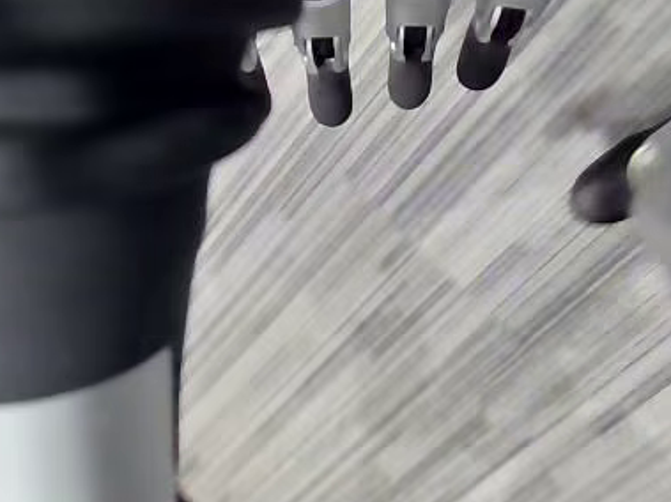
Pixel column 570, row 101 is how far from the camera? Roughly 530 mm.
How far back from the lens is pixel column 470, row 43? Around 165 mm.
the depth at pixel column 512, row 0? Somewhere near 129 mm.
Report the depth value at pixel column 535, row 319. Roughly 591 mm from the viewpoint.
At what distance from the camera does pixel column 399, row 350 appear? I'd say 661 mm.
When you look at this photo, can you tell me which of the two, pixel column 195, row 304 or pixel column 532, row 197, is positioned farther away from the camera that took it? It would be pixel column 195, row 304.
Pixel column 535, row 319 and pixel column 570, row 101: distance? Roughly 237 mm in a straight line.
